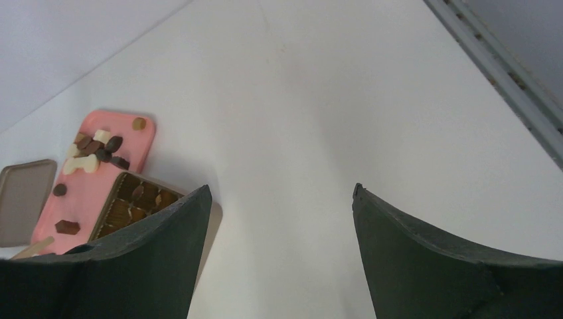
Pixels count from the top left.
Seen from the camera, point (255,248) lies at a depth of 39 centimeters.
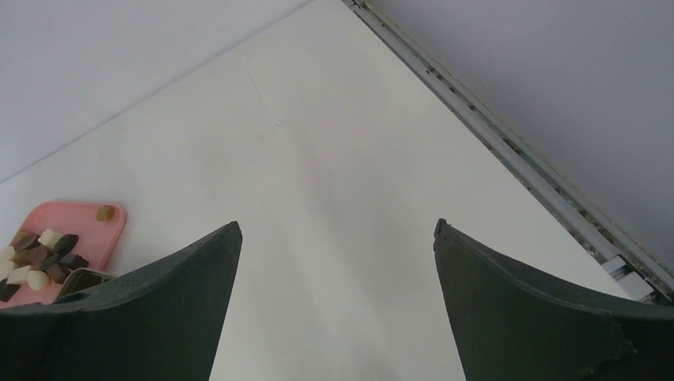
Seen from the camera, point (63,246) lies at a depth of 52 centimeters.
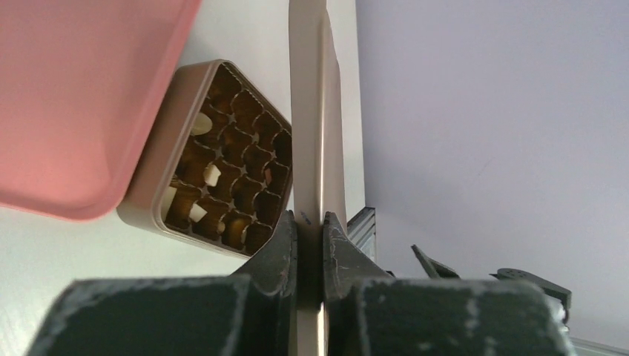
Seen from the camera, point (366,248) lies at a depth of 89 centimeters.
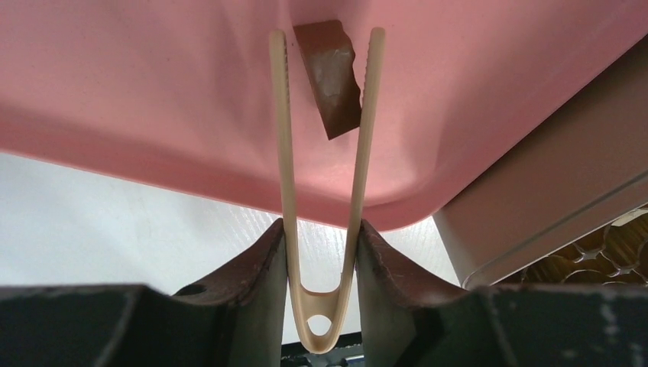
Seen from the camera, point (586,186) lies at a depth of 12 centimeters.
